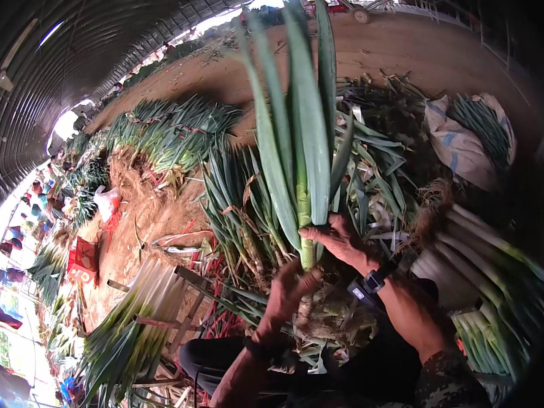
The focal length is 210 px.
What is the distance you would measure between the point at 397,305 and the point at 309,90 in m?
0.380

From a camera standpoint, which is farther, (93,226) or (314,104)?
(93,226)

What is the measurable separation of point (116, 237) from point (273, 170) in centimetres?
180.2

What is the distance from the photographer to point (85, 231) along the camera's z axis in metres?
1.792

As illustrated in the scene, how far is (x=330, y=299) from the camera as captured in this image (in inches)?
26.21

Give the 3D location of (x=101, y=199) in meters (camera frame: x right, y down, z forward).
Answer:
(-1.773, -0.047, 1.641)

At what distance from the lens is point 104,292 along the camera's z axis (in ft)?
3.835

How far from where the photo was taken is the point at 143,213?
1512 mm

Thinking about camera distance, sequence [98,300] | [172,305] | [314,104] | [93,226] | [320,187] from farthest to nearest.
[93,226] > [98,300] > [172,305] > [320,187] > [314,104]

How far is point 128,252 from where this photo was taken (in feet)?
4.370

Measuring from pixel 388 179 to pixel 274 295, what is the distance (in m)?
0.684

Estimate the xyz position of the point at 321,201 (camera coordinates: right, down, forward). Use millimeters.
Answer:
(86, -4, 357)

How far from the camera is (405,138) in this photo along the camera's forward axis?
0.908 m

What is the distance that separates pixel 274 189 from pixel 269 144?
3.12 inches

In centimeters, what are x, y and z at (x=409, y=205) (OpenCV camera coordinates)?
(64.5, 0.6, 82.0)

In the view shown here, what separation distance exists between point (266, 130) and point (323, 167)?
117mm

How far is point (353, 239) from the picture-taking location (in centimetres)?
34.4

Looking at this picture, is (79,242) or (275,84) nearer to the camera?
(275,84)

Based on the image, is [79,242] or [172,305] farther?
[79,242]

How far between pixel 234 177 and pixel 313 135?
0.798 meters

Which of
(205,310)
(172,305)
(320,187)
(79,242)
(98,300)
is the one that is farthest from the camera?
(79,242)

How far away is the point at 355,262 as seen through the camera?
33.6 centimetres

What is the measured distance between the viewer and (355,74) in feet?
7.768
